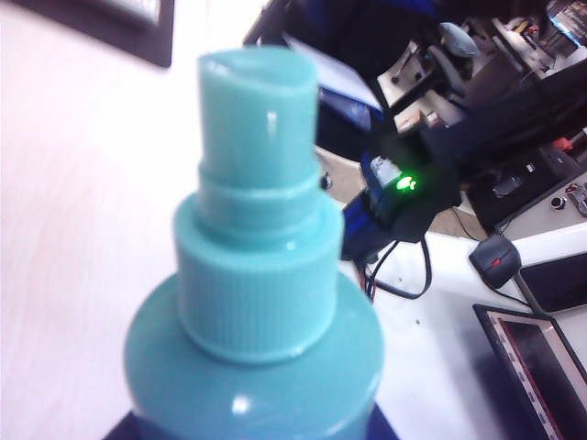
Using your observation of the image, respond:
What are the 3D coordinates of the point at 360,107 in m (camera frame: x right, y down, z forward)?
(0.197, -0.374, 1.374)

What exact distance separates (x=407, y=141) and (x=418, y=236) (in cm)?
8.8

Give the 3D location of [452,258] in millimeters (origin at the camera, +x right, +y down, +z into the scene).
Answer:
(217, 53, 599)

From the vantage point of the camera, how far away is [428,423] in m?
0.380

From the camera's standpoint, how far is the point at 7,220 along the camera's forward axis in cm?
26.1

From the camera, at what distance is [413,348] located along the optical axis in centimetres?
43.0

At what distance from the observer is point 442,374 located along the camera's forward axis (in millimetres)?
433

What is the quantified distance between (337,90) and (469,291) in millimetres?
912

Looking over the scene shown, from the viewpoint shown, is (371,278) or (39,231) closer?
(39,231)

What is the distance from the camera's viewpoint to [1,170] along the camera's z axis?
10.88 inches

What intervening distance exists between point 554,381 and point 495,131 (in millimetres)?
302

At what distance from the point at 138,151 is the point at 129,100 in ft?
0.209

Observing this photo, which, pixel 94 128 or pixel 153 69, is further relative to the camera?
pixel 153 69

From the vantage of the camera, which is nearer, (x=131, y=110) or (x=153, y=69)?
(x=131, y=110)

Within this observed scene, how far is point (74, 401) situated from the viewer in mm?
227

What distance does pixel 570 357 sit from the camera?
1.756 ft

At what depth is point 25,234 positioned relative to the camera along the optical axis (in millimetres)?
262
